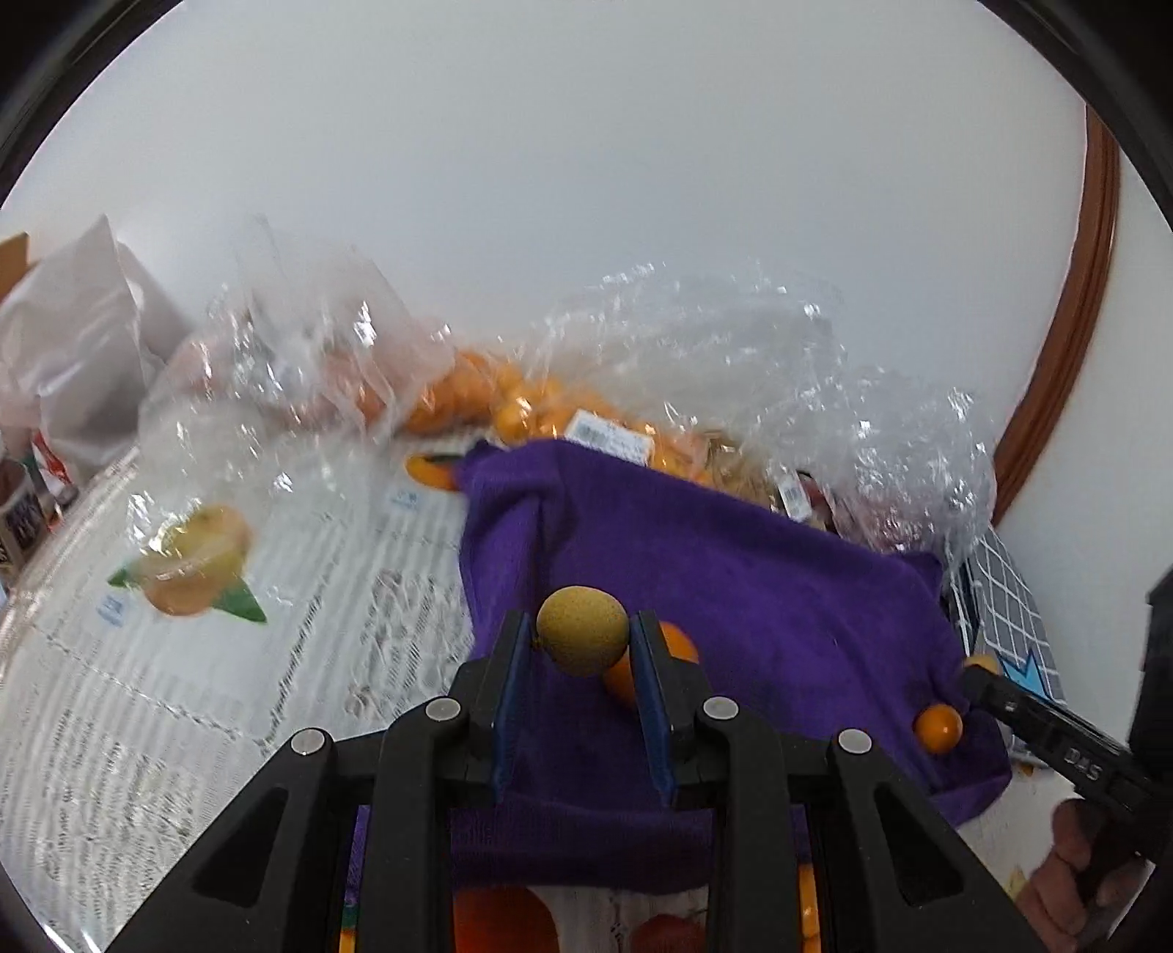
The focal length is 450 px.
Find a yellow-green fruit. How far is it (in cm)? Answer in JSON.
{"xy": [580, 620], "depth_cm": 11.6}
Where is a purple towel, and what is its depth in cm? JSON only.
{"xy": [820, 633], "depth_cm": 25.2}
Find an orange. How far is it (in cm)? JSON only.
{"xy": [938, 726], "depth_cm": 18.1}
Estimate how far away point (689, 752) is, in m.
0.072
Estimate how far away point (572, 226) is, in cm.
31.4
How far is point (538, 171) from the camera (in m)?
0.284
